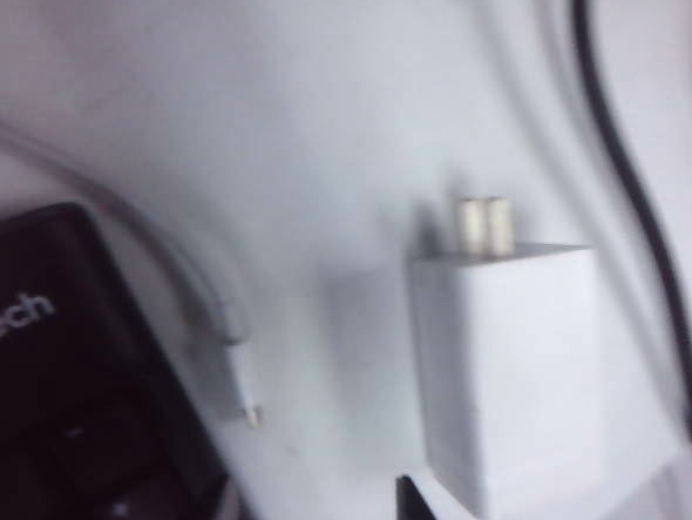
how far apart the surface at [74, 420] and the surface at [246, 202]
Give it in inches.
About 2.5 inches.
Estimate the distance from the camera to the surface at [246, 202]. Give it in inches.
About 5.5 inches.
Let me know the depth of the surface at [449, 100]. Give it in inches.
About 6.2 inches from the camera.
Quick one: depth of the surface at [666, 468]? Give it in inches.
7.7 inches.
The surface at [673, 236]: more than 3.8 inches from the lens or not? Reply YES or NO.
YES
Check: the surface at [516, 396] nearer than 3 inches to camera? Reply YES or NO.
NO
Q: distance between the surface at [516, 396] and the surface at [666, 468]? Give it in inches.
4.1 inches or so.
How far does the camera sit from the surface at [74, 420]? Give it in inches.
It's roughly 4.5 inches from the lens.
